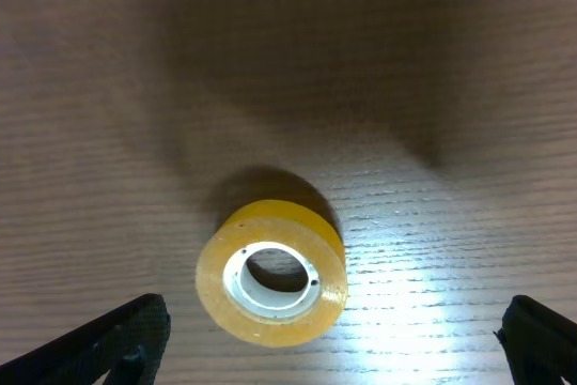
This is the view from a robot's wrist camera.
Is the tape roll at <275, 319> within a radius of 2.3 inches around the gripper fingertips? Yes.
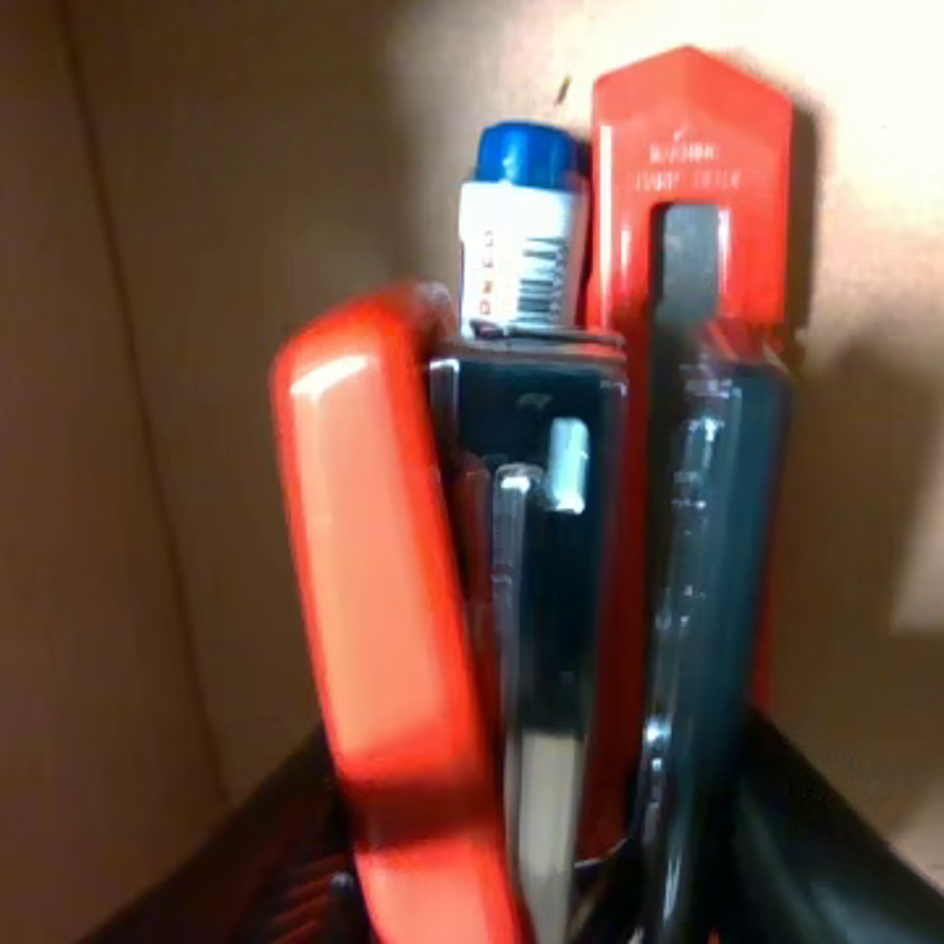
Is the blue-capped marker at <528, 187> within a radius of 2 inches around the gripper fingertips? No.
